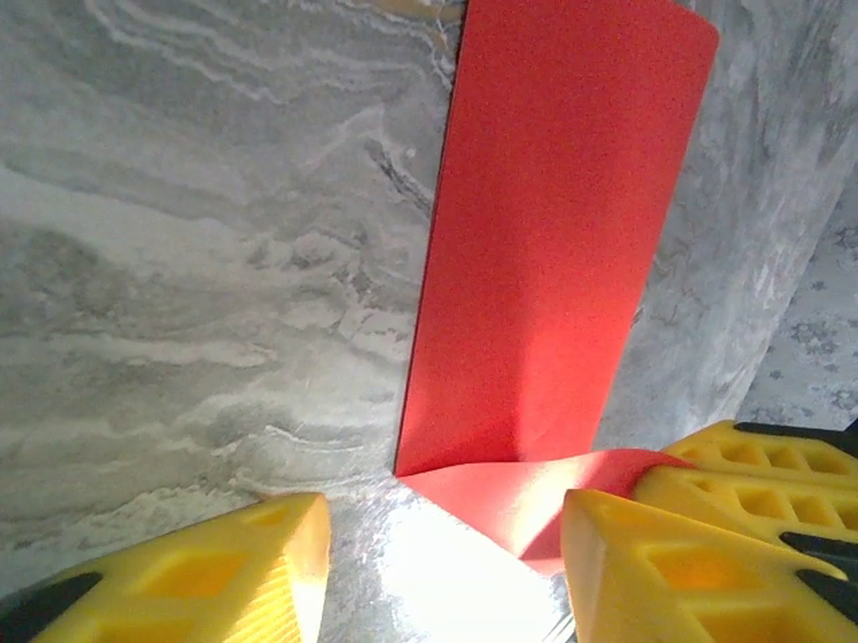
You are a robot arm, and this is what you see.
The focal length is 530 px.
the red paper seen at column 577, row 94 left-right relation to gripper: right
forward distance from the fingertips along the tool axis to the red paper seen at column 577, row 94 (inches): 2
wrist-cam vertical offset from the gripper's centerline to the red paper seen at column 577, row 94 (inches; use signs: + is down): -3
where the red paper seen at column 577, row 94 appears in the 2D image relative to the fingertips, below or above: above
